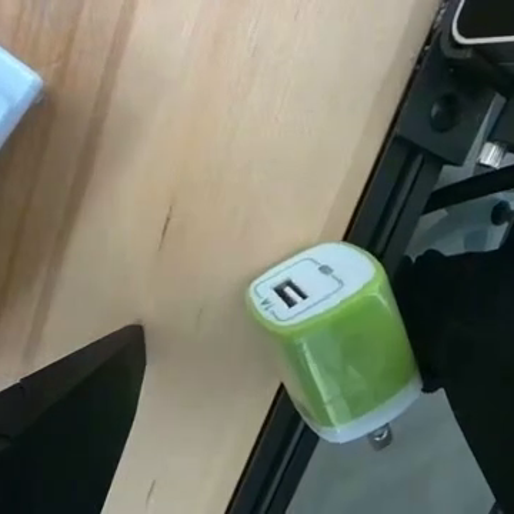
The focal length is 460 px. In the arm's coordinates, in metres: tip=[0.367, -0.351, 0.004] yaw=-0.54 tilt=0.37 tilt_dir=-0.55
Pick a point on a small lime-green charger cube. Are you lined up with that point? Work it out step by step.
Small lime-green charger cube: pixel (323, 304)
Spot straight below the gripper: (295, 341)
Error right in the image ≈ -0.001 m
Error up in the image ≈ 0.015 m
Image right, in the arm's axes = (cos(yaw), sin(yaw)) = (cos(-0.54), sin(-0.54)) = (0.858, -0.514)
Image up, in the arm's axes = (-sin(yaw), cos(yaw)) = (0.514, 0.858)
Move = error right * image right + error up * image up = -0.001 * (0.858, -0.514) + 0.015 * (0.514, 0.858) = (0.007, 0.013) m
Target = tip + move = (0.367, -0.351) + (0.007, 0.013) = (0.374, -0.338) m
Length of the move = sqrt(0.007^2 + 0.013^2) = 0.015 m
Lined up (within 0.02 m)? 0.015 < 0.02, so yes
